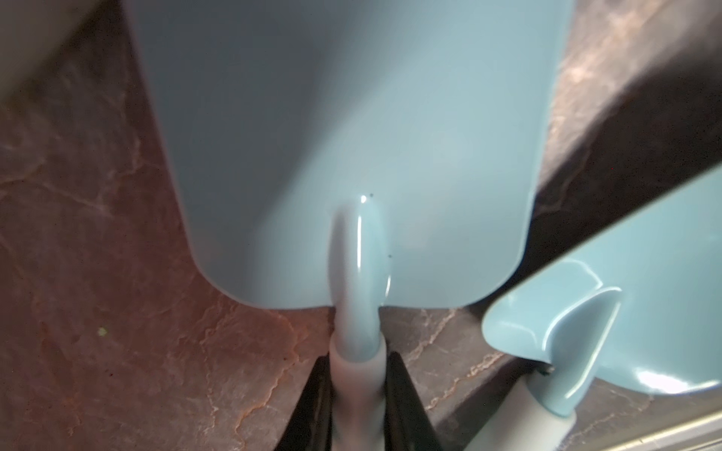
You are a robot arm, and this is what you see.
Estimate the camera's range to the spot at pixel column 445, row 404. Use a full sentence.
The distance from the camera to the spot at pixel column 445, row 404 comes out to 11 cm.
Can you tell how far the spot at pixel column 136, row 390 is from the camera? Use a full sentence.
The distance between the lens and the spot at pixel column 136, row 390 is 14 cm.
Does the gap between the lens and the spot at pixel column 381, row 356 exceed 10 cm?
No
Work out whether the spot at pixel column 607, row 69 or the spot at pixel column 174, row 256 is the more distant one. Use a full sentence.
Seen from the camera, of the spot at pixel column 607, row 69 and the spot at pixel column 174, row 256 the further one is the spot at pixel column 174, row 256.
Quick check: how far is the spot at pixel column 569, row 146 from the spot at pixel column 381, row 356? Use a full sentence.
The actual distance between the spot at pixel column 569, row 146 and the spot at pixel column 381, row 356 is close to 7 cm.
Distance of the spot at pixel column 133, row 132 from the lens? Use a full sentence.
In this image, the depth of the spot at pixel column 133, row 132 is roughly 7 cm.
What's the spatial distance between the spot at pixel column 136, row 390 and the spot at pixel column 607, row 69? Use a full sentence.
From the spot at pixel column 136, row 390 to the spot at pixel column 607, row 69 it is 22 cm.
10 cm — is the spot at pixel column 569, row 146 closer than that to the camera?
Yes
